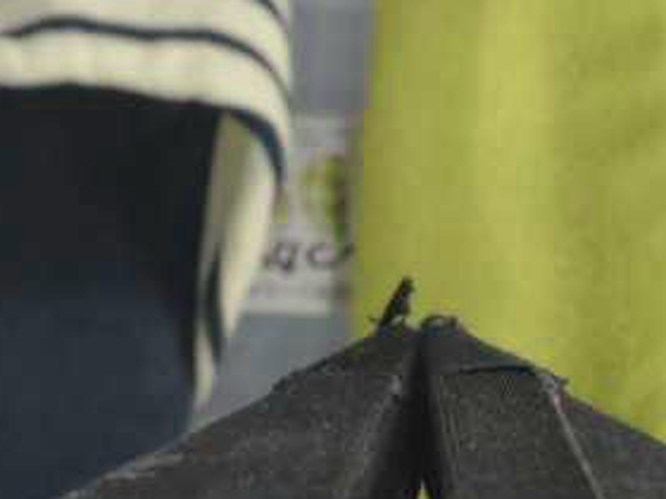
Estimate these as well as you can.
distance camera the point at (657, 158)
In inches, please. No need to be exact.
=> 14 inches
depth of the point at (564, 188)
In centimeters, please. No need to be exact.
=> 35 centimeters
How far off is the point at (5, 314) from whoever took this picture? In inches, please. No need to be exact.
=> 14 inches
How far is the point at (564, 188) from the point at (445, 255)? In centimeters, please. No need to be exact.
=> 3 centimeters
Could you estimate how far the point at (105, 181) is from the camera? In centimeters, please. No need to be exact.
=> 36 centimeters
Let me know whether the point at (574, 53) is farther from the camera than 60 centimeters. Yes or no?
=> no
